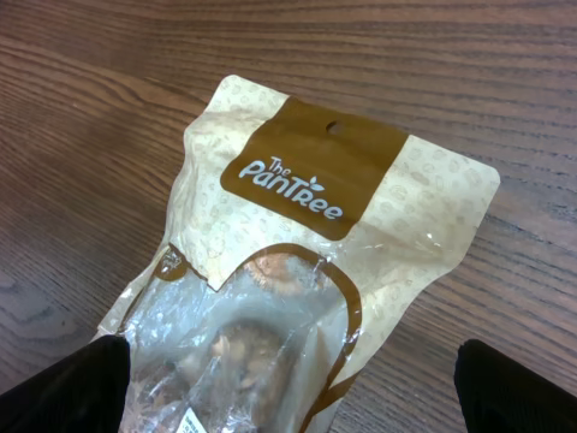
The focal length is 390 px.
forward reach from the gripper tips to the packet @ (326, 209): 8.4 centimeters
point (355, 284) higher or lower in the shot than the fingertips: higher
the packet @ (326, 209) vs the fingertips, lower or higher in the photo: higher
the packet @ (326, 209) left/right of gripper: right
